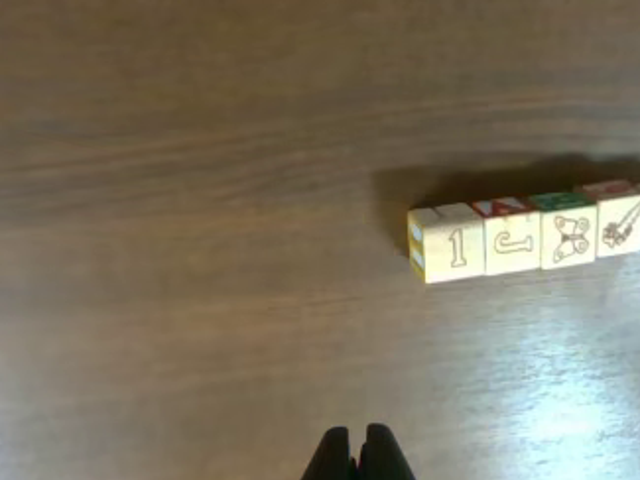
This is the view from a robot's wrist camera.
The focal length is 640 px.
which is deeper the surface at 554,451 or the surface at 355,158 surface at 554,451
